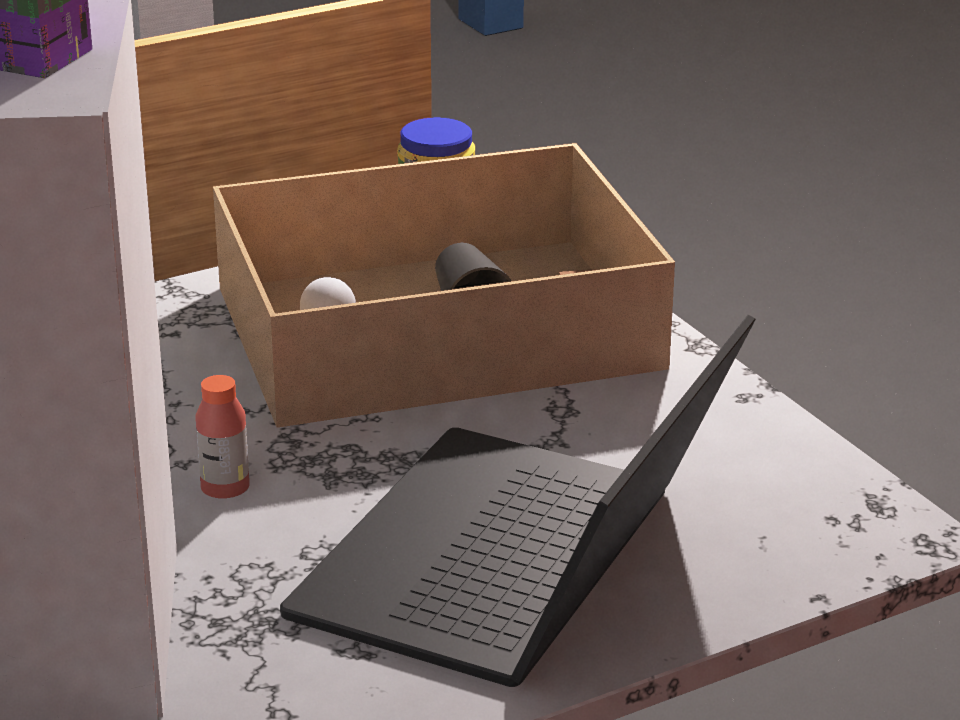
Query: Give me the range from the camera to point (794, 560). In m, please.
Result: 1.84
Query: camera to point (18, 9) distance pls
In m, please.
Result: 1.44
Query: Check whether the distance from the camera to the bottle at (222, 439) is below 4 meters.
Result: yes
